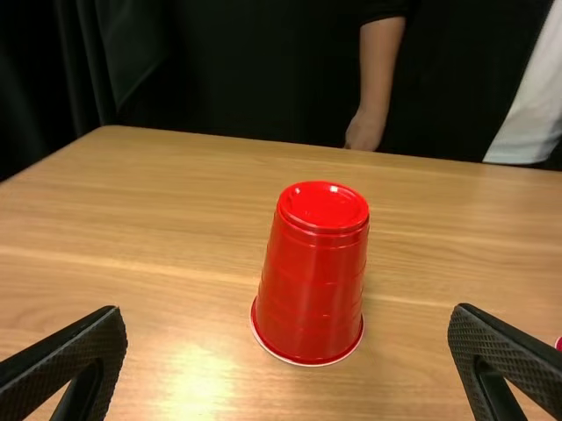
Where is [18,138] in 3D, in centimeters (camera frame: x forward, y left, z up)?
(63.4, 49.7, 13.3)

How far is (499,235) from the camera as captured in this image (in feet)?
1.364

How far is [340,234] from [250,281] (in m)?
0.137

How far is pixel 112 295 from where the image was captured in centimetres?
29.7

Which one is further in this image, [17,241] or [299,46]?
[299,46]

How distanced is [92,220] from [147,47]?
40.3cm

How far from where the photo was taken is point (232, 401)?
0.747 ft

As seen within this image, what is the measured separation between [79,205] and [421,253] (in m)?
0.401

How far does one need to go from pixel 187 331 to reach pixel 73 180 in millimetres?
310

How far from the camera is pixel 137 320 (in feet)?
0.908

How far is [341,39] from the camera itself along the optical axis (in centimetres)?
60.0

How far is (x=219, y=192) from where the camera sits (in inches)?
18.03

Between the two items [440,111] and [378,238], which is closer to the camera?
[378,238]

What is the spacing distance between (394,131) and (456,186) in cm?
18.4

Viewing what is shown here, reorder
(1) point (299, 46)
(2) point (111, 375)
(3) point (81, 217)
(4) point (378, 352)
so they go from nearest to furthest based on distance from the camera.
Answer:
(2) point (111, 375) < (4) point (378, 352) < (3) point (81, 217) < (1) point (299, 46)

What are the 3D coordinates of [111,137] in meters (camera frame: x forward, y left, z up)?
(0.591, 0.298, 0.124)

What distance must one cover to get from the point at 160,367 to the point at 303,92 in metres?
0.540

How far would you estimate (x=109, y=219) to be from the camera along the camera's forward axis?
0.389 metres

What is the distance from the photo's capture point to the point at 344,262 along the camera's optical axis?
0.222 meters

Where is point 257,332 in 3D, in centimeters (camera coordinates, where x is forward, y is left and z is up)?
(27.1, 2.1, -9.8)

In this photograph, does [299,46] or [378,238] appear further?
[299,46]

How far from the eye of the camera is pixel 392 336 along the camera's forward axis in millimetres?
280

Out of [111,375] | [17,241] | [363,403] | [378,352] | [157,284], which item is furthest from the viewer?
[17,241]
